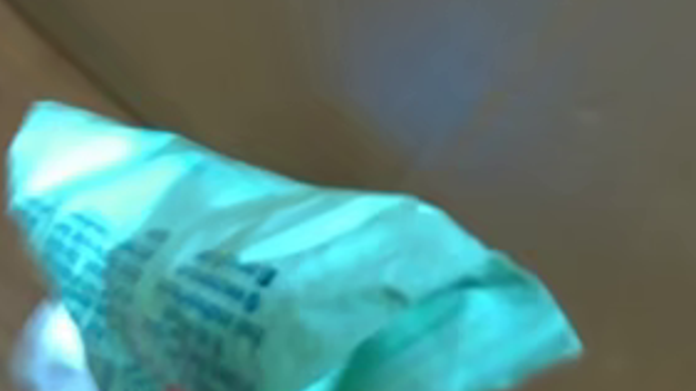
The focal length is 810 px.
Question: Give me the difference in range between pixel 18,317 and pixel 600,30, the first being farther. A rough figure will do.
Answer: Looks like 11 cm.

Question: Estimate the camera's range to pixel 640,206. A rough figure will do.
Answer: It's roughly 36 cm from the lens.

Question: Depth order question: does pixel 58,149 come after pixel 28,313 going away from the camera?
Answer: No.

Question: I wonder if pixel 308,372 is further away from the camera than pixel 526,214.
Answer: No.

